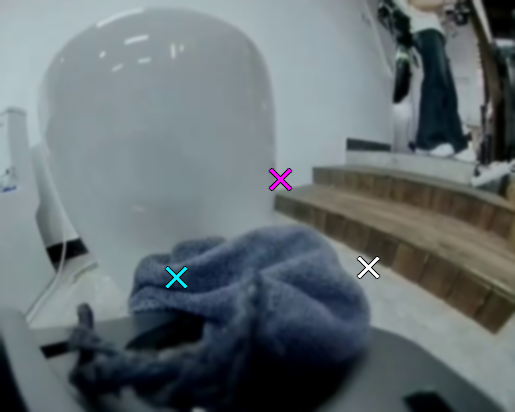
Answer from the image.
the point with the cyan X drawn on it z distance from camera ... 80 mm
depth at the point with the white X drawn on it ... 409 mm
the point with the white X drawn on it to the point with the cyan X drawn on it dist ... 519 mm
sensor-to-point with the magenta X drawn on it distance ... 919 mm
